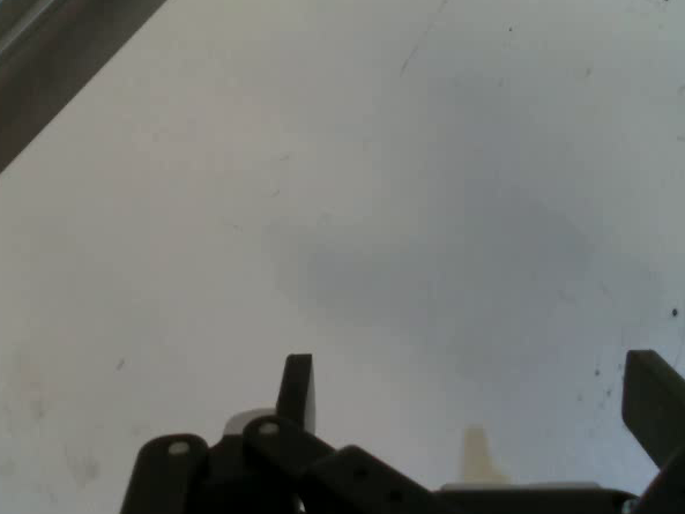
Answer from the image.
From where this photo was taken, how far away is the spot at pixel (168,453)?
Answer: It's about 12.2 cm away.
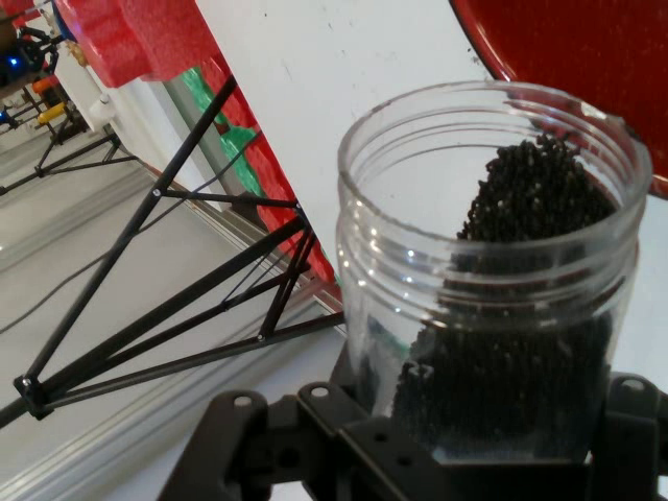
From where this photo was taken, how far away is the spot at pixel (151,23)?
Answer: It's about 68.5 cm away.
